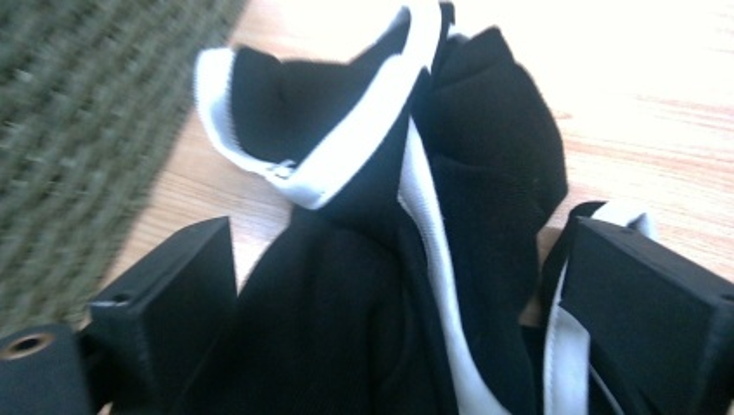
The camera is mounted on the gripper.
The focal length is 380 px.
[INFO] viewer distance to pixel column 667, row 147: 16.0 cm
[INFO] depth at pixel column 137, row 232: 15.6 cm
[INFO] closer to camera (pixel column 54, row 153 vs pixel column 238, row 192): Pixel column 54, row 153
[INFO] d(pixel column 238, row 192, pixel column 54, row 153): 6.2 cm
[INFO] pixel column 54, row 277 depth: 12.6 cm
[INFO] pixel column 693, row 23 z distance from camera: 18.4 cm
[INFO] pixel column 122, row 127 depth estimate: 14.0 cm
